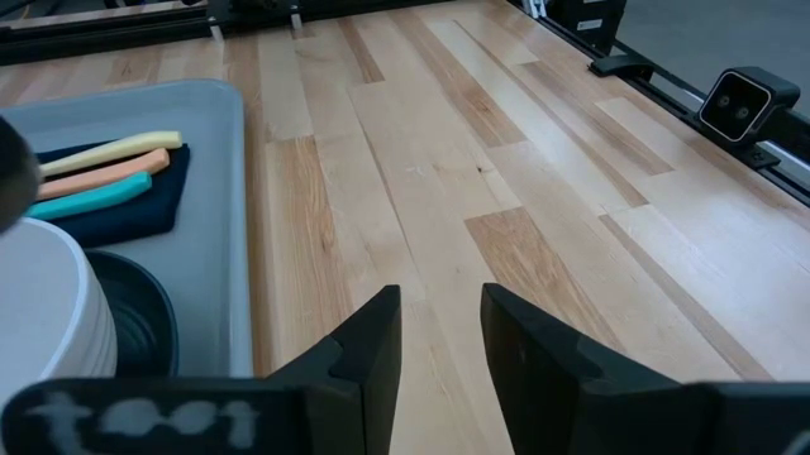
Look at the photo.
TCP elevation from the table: 0.112 metres
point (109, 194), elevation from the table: 0.018 metres
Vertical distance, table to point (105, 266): 0.031 metres
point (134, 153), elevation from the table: 0.018 metres
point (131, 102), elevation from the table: 0.016 metres
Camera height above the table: 0.205 metres
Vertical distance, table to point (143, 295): 0.029 metres
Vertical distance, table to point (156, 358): 0.022 metres
